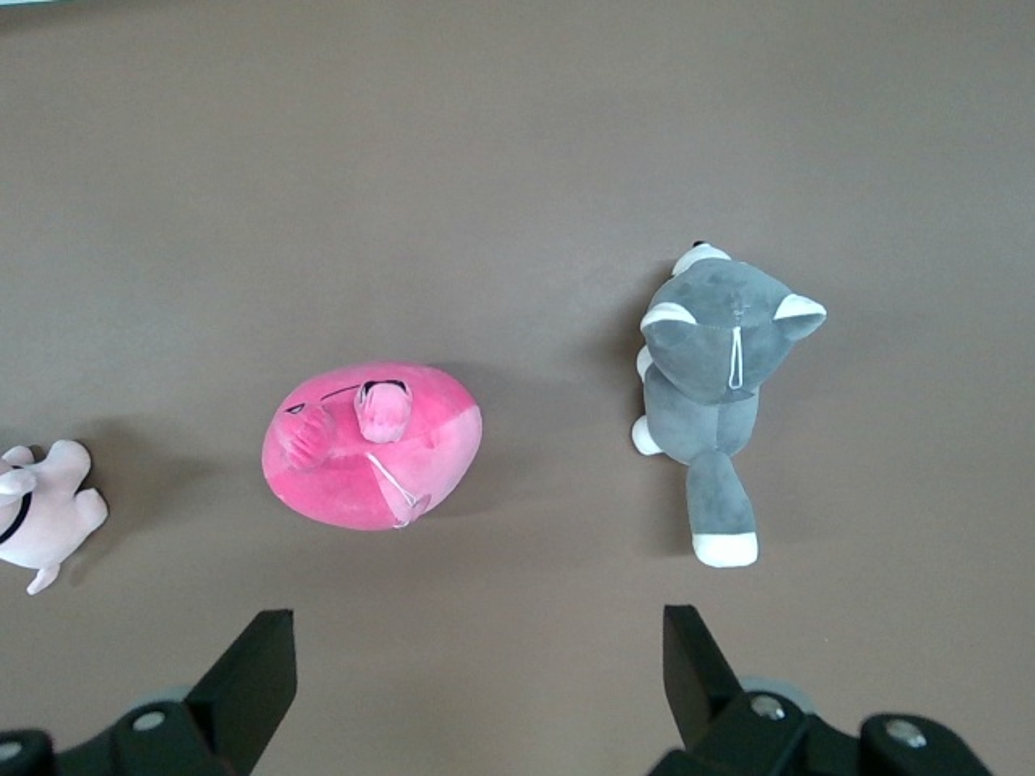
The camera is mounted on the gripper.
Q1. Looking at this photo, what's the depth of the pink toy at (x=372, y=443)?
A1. The camera is 47.5 cm from the pink toy at (x=372, y=443).

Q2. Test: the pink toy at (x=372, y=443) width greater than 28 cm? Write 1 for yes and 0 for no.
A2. 0

